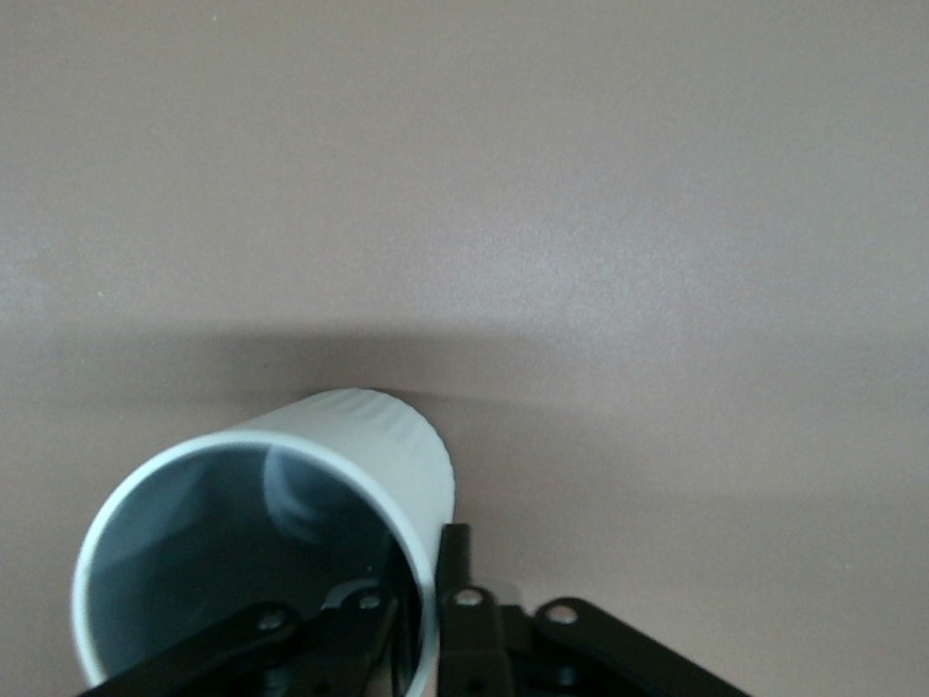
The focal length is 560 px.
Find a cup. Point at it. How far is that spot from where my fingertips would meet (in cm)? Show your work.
Where the fingertips would meet: at (431, 555), depth ≈ 16.4 cm
Cup: at (285, 507), depth ≈ 21.0 cm
Ahead = object depth - fingertip depth = 21.0 - 16.4 = 4.6 cm
Right of the fingertips ≈ -5.8 cm
Down from the fingertips ≈ -0.1 cm
Distance = √(ahead² + right² + down²) = √(4.6² + (-5.8)² + (-0.1)²) = 7.4 cm
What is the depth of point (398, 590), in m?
0.126
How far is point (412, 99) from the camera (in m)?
0.208
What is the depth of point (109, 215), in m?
0.212
